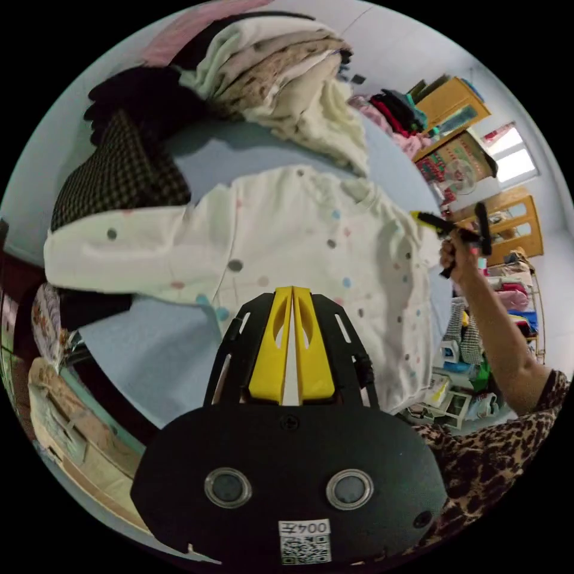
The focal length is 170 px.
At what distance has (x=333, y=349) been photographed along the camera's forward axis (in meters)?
0.08

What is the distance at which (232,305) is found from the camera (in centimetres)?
24.8

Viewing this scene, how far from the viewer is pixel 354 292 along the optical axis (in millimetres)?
335

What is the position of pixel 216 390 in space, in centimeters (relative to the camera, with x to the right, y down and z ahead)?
(-3.1, 4.1, 6.1)

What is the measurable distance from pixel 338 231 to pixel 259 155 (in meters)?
0.26

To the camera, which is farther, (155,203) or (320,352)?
(155,203)

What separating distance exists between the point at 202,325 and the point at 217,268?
0.304 ft

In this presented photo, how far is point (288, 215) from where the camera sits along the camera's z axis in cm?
31.4

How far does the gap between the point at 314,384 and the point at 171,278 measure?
0.24m

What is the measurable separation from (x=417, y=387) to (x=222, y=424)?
23.20 inches

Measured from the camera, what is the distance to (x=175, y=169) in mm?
193

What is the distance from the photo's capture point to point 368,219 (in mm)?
384

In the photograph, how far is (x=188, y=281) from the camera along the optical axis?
223mm

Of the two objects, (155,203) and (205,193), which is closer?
(155,203)

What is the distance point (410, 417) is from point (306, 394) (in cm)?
250.3

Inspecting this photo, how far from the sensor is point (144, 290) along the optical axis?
0.20 m

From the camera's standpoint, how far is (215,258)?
24.1 cm

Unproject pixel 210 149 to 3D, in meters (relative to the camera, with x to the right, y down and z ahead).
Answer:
(-0.180, -0.325, 0.274)

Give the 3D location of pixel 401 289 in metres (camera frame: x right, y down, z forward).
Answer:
(0.297, -0.007, 0.389)

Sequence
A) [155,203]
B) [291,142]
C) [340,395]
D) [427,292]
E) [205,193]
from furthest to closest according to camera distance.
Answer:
1. [427,292]
2. [291,142]
3. [205,193]
4. [155,203]
5. [340,395]

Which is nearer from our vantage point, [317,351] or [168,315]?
[317,351]

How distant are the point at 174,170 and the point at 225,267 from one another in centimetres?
19.1

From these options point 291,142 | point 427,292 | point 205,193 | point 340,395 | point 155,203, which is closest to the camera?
point 340,395
